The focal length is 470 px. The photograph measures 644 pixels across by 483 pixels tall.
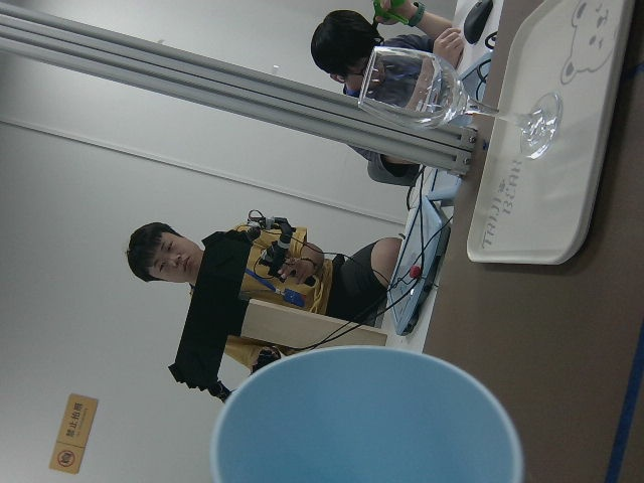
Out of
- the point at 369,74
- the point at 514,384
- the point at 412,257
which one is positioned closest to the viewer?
the point at 514,384

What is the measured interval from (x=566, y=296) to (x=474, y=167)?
0.998 feet

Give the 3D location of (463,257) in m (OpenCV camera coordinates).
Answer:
(0.190, 0.017, 0.631)

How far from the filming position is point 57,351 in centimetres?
245.4

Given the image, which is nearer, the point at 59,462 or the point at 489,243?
the point at 489,243

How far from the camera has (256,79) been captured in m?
0.662

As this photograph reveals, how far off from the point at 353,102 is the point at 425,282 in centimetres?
48.2

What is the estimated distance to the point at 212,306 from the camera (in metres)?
1.250

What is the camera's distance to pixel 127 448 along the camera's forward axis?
2436 millimetres

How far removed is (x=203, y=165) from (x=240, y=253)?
4.681 ft

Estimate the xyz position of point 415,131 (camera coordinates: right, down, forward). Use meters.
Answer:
(0.132, -0.162, 0.670)

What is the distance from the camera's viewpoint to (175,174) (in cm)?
254.8

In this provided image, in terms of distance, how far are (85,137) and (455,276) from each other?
2455 millimetres

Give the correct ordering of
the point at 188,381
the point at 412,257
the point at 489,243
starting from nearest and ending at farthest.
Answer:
the point at 489,243
the point at 412,257
the point at 188,381

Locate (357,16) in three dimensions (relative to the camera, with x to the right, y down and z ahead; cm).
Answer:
(10.5, -68.2, 140.0)

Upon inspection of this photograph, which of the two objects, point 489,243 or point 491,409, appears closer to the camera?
point 491,409

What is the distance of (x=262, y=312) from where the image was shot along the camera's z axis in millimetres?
1268

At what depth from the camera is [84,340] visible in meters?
2.466

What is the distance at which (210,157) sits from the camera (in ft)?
8.383

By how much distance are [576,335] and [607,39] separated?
266 millimetres

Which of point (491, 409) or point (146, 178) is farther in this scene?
point (146, 178)

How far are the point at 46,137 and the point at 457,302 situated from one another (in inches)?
102.74

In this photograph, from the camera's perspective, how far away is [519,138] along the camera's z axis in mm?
544
